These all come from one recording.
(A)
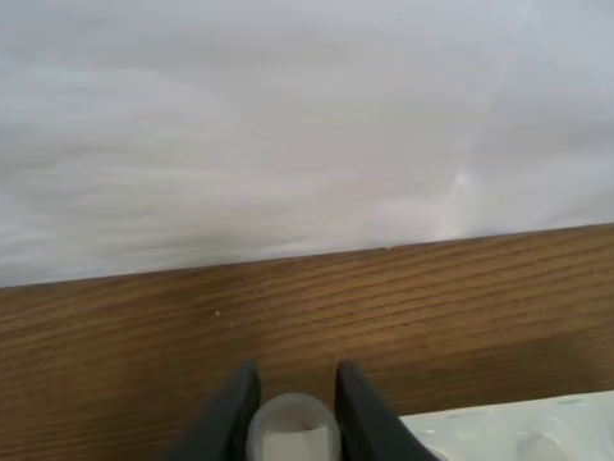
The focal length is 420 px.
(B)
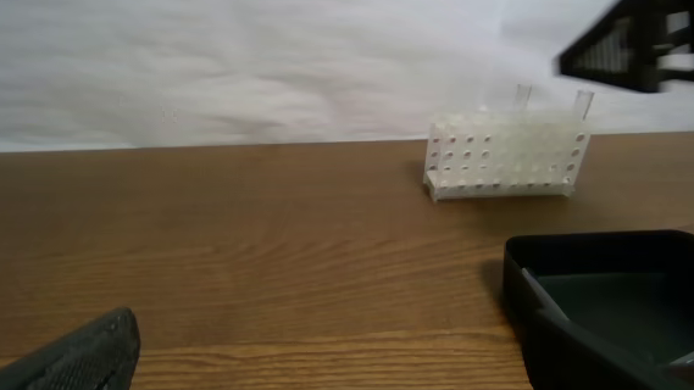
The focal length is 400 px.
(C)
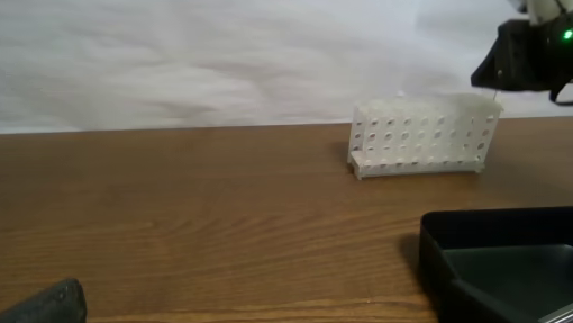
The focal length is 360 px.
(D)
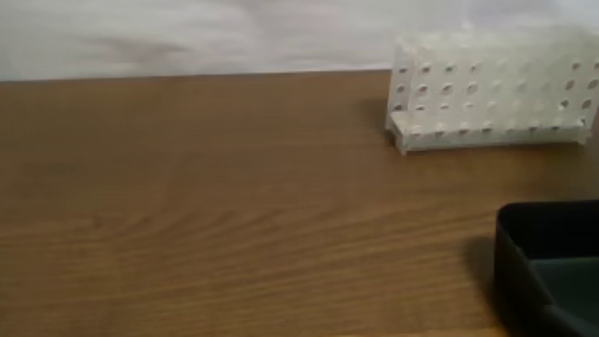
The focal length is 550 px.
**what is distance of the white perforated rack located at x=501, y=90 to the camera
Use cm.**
About 47.7 cm

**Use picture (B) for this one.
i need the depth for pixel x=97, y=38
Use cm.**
About 52.5 cm

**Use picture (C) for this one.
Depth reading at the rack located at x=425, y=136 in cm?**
About 47.9 cm

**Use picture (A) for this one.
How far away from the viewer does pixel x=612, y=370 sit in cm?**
About 22.5 cm

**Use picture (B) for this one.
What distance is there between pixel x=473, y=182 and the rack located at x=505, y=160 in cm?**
About 4.4 cm

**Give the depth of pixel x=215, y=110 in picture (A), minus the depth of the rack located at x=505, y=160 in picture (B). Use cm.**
-27.8 cm

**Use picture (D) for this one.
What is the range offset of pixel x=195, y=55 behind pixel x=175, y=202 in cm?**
About 19.7 cm

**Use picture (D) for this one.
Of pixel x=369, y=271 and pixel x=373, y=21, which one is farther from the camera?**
Pixel x=373, y=21

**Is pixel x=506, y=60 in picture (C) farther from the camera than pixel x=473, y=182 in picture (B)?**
No

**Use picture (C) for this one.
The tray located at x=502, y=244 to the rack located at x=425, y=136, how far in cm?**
About 15.9 cm

